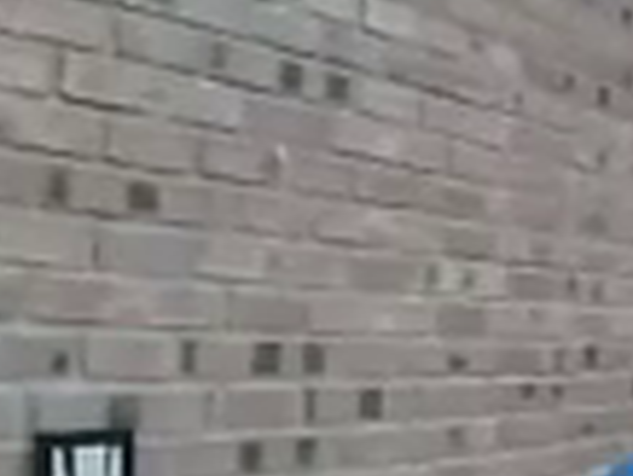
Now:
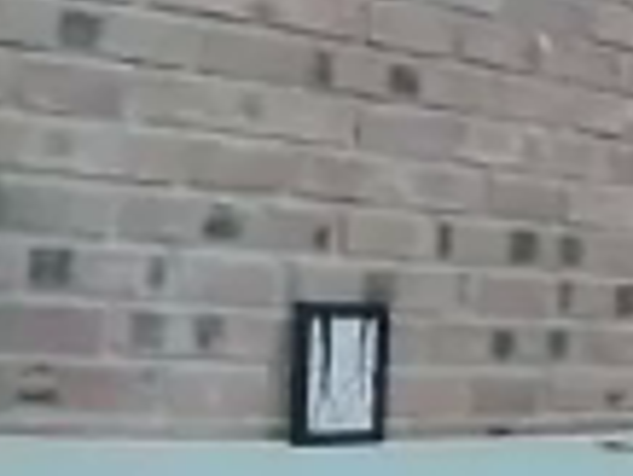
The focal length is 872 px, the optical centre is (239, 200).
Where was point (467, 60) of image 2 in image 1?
[207, 175]
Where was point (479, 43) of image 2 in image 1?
[219, 157]
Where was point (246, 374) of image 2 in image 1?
out of view
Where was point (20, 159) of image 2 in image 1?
out of view
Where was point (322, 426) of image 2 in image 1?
out of view
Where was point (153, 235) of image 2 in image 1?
out of view
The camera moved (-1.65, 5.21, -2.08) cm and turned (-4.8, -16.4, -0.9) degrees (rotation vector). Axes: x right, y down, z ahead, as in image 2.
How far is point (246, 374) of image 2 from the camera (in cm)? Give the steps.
Same point in image 1: out of view, so can't triangulate
Estimated depth ≈ 91.0 cm
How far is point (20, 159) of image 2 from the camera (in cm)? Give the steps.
Same point in image 1: out of view, so can't triangulate
Estimated depth ≈ 82.8 cm
